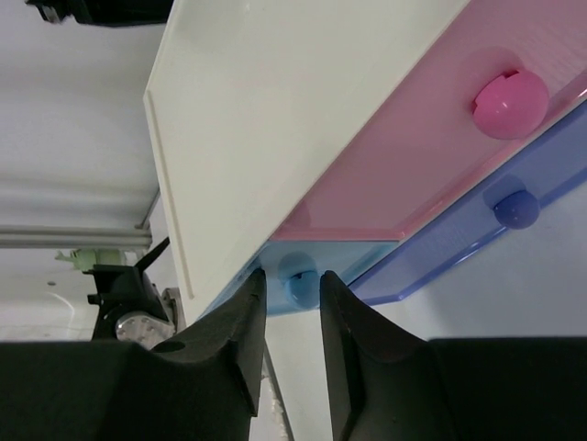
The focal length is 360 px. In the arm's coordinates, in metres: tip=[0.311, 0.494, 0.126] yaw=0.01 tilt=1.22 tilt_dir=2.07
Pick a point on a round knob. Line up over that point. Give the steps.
Round knob: pixel (512, 103)
Where the gripper would land: (299, 277)
Gap right in the image ≈ 0.082 m
Gap up in the image ≈ 0.048 m
Image right, in the arm's axes = (cos(yaw), sin(yaw)) = (cos(0.01), sin(0.01)) = (1.000, 0.010)
Image up, in the arm's axes = (-sin(yaw), cos(yaw)) = (-0.010, 1.000)
Move = gap right · image right + gap up · image up = 0.082 · (1.000, 0.010) + 0.048 · (-0.010, 1.000) = (0.082, 0.049) m
Goal = tip + move = (0.311, 0.494) + (0.082, 0.049) = (0.393, 0.543) m
Distance to move = √(0.082² + 0.049²) = 0.096 m
Already lined up (within 0.02 m)? 0.096 ≥ 0.02, so no
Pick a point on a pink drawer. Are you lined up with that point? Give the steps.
Pink drawer: pixel (420, 152)
Where the gripper would land: (299, 277)
Gap right in the image ≈ 0.056 m
Gap up in the image ≈ 0.040 m
Image right, in the arm's axes = (cos(yaw), sin(yaw)) = (cos(0.01), sin(0.01)) = (1.000, 0.010)
Image up, in the arm's axes = (-sin(yaw), cos(yaw)) = (-0.010, 1.000)
Move = gap right · image right + gap up · image up = 0.056 · (1.000, 0.010) + 0.040 · (-0.010, 1.000) = (0.056, 0.041) m
Goal = tip + move = (0.311, 0.494) + (0.056, 0.041) = (0.367, 0.535) m
Distance to move = √(0.056² + 0.041²) = 0.069 m
Lined up (within 0.02 m)? 0.069 ≥ 0.02, so no
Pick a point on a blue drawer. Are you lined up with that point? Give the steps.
Blue drawer: pixel (548, 167)
Where the gripper would land: (299, 277)
Gap right in the image ≈ 0.068 m
Gap up in the image ≈ 0.046 m
Image right, in the arm's axes = (cos(yaw), sin(yaw)) = (cos(0.01), sin(0.01)) = (1.000, 0.010)
Image up, in the arm's axes = (-sin(yaw), cos(yaw)) = (-0.010, 1.000)
Move = gap right · image right + gap up · image up = 0.068 · (1.000, 0.010) + 0.046 · (-0.010, 1.000) = (0.068, 0.047) m
Goal = tip + move = (0.311, 0.494) + (0.068, 0.047) = (0.379, 0.541) m
Distance to move = √(0.068² + 0.047²) = 0.083 m
Lined up (within 0.02 m)? 0.083 ≥ 0.02, so no
